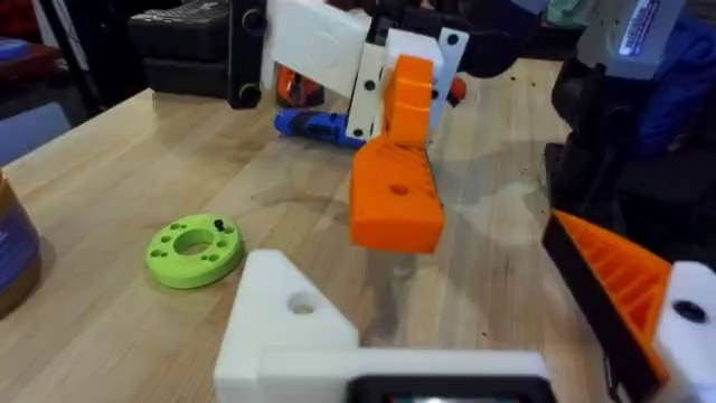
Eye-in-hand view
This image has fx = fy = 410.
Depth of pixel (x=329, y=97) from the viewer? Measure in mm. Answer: 719 mm
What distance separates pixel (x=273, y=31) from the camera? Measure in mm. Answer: 330 mm
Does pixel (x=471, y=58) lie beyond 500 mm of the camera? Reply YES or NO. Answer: NO
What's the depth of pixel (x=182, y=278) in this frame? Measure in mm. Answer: 361 mm
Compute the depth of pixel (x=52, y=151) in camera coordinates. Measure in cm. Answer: 57.7 cm
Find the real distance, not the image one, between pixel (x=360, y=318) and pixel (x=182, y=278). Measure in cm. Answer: 16.1 cm
